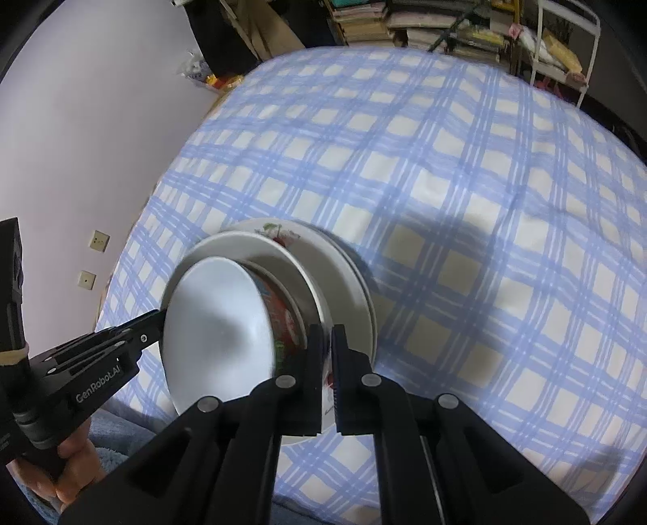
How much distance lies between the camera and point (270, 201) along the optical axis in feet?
0.797

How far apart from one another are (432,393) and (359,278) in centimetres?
10.3

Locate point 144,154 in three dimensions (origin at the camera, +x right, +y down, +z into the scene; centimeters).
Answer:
(-80.1, -50.7, 81.9)

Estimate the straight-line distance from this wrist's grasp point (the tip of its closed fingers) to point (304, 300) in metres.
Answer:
0.023

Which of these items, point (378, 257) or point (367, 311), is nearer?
point (367, 311)

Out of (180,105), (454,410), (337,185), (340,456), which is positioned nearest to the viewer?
(454,410)

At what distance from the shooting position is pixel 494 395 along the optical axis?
0.134 meters

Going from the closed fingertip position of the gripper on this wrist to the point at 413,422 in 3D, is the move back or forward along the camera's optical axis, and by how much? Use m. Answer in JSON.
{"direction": "back", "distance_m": 0.072}

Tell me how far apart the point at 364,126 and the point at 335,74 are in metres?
0.142

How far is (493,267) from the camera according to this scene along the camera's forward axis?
158 mm

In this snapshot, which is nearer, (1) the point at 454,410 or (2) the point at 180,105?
(1) the point at 454,410

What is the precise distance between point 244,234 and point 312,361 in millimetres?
86

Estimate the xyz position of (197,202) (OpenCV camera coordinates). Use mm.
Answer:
(-162, -85, 287)

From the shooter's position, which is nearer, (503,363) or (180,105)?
(503,363)

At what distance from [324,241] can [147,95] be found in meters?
1.150

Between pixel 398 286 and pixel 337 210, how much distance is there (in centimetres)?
8.3

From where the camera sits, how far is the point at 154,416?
0.227m

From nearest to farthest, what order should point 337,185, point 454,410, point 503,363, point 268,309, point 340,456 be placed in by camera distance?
point 454,410 < point 268,309 < point 503,363 < point 340,456 < point 337,185

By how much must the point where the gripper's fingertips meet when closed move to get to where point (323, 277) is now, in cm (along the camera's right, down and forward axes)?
(-0.1, -3.0, 4.3)

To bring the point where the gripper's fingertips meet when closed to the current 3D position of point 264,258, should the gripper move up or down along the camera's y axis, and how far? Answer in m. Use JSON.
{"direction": "up", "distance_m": 0.042}

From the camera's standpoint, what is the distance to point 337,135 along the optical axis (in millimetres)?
235

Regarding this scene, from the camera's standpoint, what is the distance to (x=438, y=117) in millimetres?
202

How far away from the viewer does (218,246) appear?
0.153 m

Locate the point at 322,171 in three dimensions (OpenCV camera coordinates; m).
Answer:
(-0.001, -0.093, 0.228)

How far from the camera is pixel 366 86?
25.3 centimetres

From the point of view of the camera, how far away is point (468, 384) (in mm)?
144

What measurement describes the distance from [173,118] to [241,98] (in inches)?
32.48
